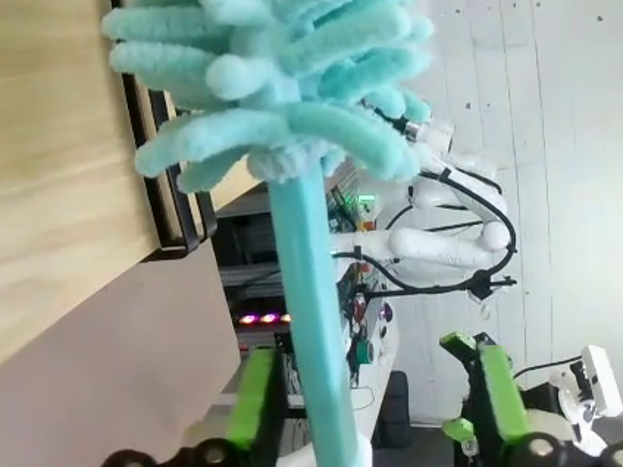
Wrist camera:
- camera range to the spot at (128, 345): 710 millimeters
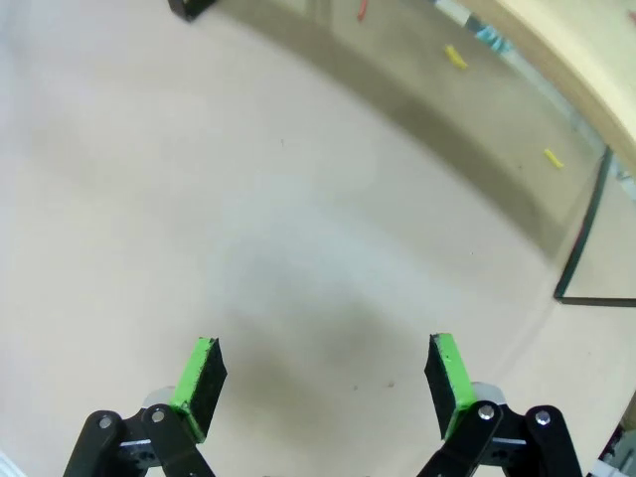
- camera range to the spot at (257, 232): 247 millimeters
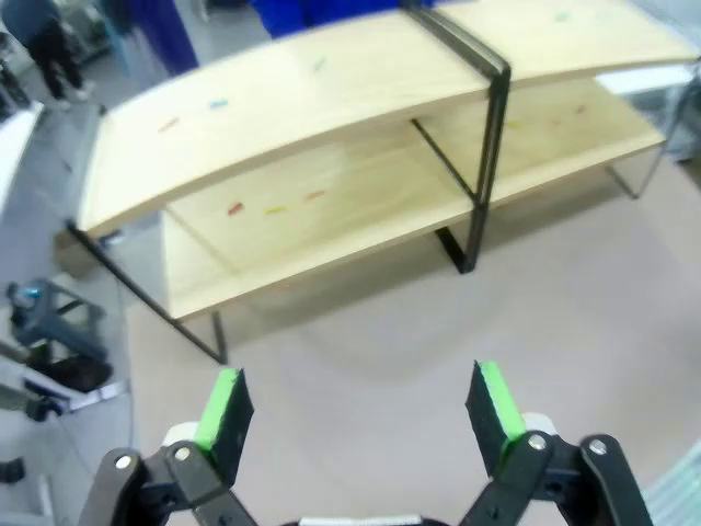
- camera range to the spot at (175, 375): 586 millimeters
